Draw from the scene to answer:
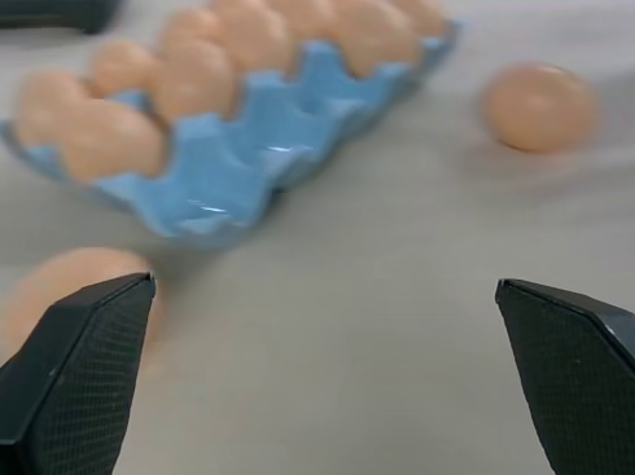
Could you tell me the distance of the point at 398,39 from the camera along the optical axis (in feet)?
0.925

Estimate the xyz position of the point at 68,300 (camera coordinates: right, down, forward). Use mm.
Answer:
(-39, 10, 77)

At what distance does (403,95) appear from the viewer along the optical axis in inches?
12.48

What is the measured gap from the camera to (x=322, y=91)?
256 mm

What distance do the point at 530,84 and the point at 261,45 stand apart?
0.129 m

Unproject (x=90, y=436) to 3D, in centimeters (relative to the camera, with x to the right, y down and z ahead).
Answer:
(-3.1, 2.7, 6.7)

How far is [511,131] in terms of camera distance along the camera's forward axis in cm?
25.3

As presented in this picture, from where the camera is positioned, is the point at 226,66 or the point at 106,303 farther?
the point at 226,66

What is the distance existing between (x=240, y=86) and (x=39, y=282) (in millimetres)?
133

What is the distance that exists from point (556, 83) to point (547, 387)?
0.195 meters

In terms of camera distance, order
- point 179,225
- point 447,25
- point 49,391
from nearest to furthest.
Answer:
point 49,391
point 179,225
point 447,25

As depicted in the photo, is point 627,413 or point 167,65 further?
point 167,65

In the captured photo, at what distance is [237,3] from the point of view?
27.1 cm

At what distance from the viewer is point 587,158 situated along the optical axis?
0.256m

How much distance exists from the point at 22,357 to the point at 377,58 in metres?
0.254

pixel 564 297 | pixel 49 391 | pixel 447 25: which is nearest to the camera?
pixel 49 391

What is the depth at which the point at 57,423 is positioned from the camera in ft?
0.194

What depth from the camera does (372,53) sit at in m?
0.282

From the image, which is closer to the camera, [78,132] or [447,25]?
[78,132]

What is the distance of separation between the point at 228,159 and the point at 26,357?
0.159 metres

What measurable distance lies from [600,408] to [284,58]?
22.9 cm

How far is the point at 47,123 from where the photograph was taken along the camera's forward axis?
22.0 centimetres

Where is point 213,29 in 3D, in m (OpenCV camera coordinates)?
(-0.053, -0.107, 0.263)
